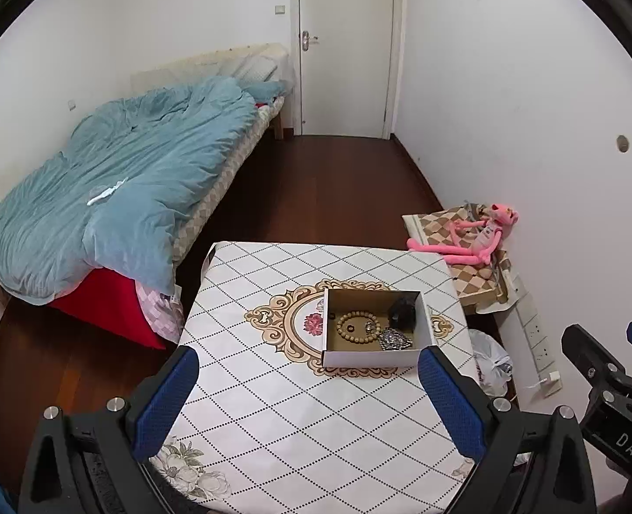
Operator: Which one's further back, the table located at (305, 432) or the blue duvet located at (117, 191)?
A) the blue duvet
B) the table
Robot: A
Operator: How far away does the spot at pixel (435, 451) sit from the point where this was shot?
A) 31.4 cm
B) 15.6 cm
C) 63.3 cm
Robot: A
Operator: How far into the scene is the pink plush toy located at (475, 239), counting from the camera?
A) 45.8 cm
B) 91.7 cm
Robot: B
